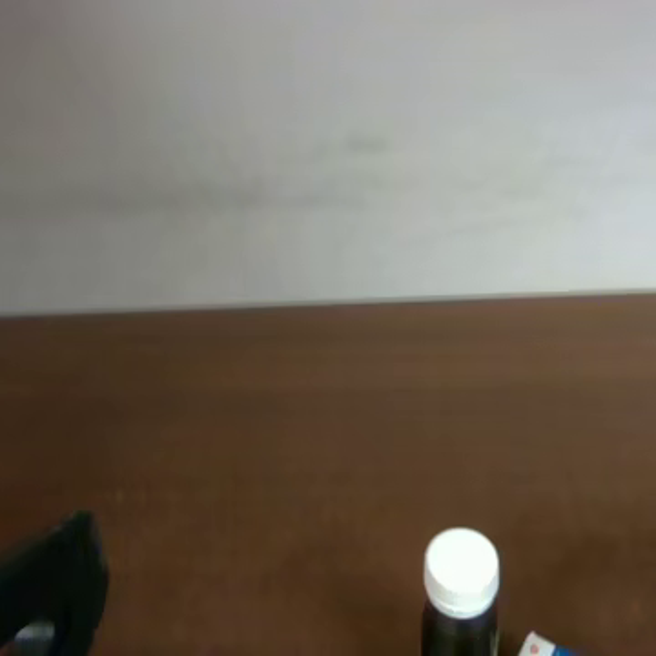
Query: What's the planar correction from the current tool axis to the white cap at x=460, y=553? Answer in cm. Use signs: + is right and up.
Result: (2.7, -11.3)
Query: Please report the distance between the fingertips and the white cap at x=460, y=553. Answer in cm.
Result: 15.5
